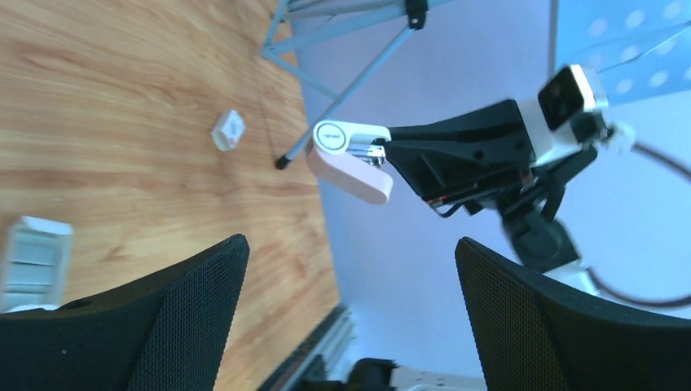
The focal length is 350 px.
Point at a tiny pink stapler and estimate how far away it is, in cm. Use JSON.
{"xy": [346, 156], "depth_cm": 23.7}
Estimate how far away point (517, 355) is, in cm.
9.1
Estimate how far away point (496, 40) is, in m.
0.71
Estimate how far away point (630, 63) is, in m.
0.47
